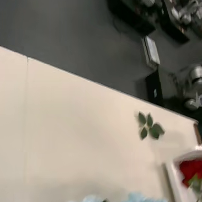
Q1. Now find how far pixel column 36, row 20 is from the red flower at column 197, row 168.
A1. I'd say 1.59 meters.

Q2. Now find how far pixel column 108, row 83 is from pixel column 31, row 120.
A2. I'd say 1.62 meters.

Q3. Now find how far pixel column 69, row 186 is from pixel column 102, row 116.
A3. I'd say 0.22 meters.

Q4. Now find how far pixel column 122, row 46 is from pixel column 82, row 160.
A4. I'd say 2.17 meters.

